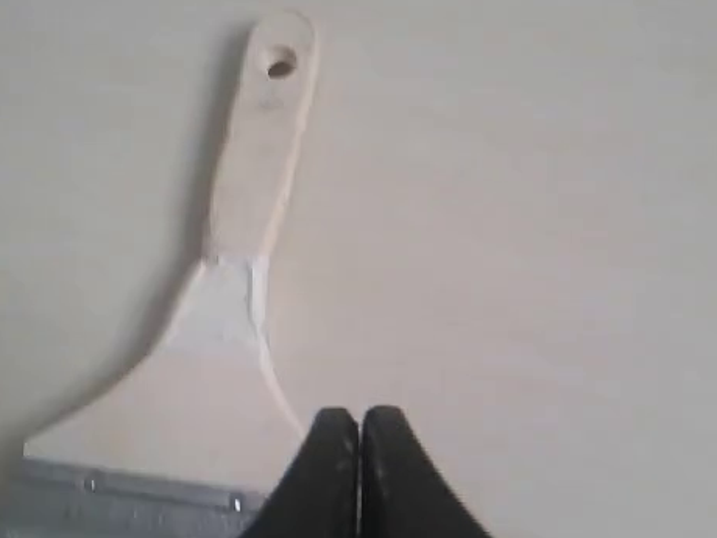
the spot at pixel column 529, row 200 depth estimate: 255 mm.
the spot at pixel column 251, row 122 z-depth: 265 mm.
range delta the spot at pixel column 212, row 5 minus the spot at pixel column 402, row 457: 194 mm.
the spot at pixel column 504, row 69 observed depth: 275 mm.
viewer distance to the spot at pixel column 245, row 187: 254 mm.
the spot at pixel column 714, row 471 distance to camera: 220 mm.
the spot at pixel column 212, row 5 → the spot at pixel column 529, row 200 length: 142 mm.
